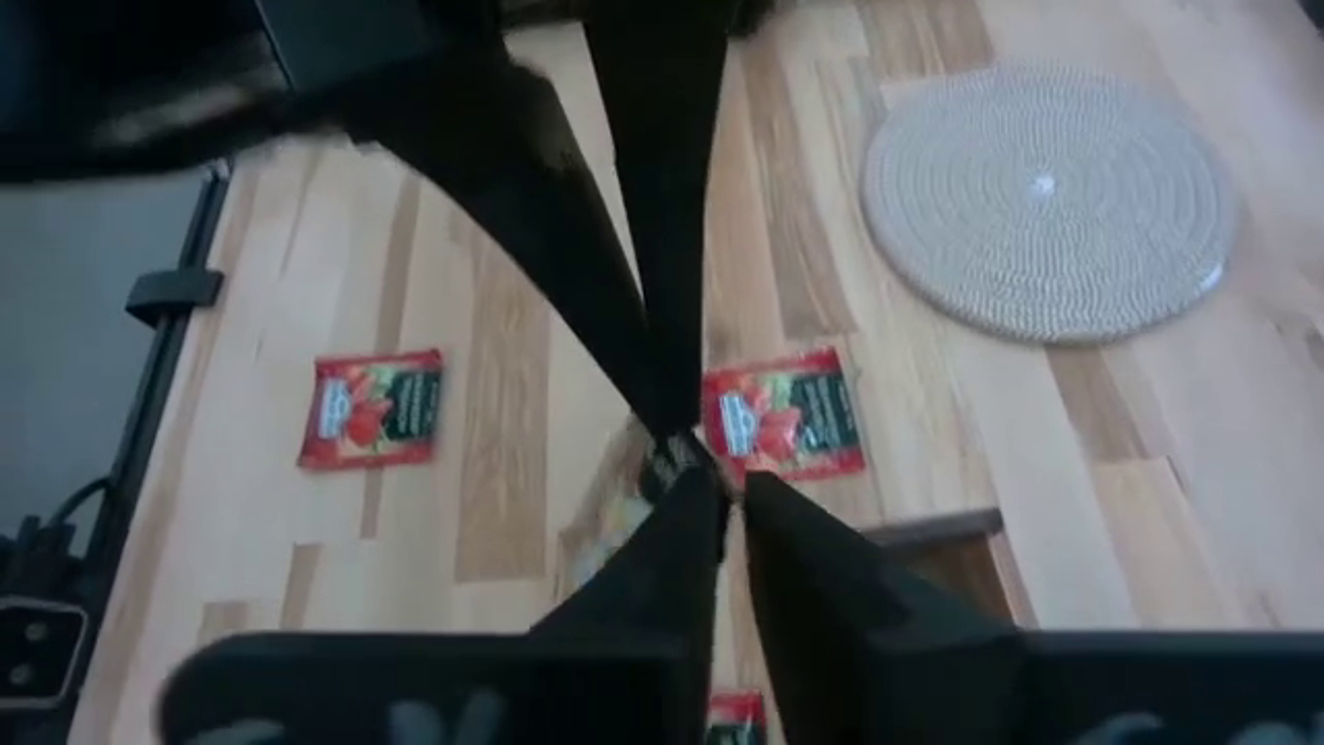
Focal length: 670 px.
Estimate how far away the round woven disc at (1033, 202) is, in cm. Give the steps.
Actual size ≈ 19.7 cm
Edge pixels: (863, 202), (1236, 202)
Size in the image = 1236 - 863 = 373 px
Depth = focal length * actual size / size in the image = 670 * 19.7 / 373 = 35.4 cm
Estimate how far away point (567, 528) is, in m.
0.332
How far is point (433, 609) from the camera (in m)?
0.322
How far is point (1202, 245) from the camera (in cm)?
35.2
